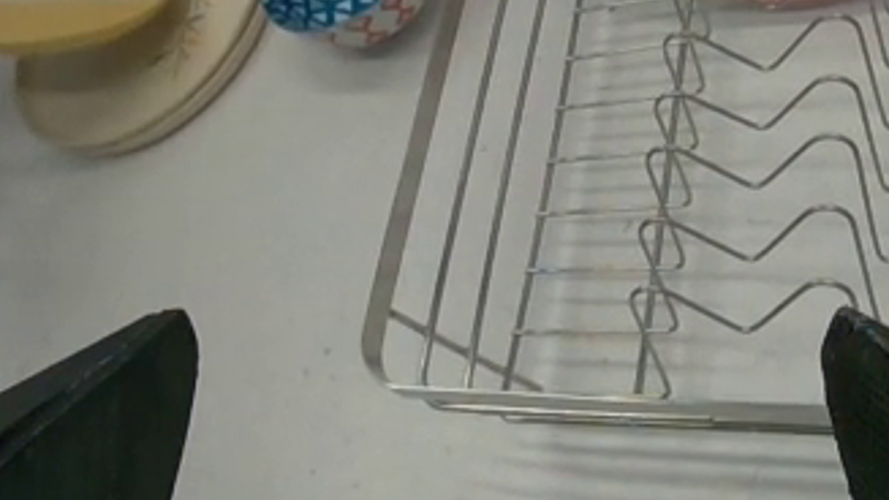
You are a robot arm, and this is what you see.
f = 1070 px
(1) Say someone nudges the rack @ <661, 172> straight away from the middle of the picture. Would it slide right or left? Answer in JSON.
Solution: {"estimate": "right"}
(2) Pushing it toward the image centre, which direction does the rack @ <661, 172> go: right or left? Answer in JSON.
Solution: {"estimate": "left"}
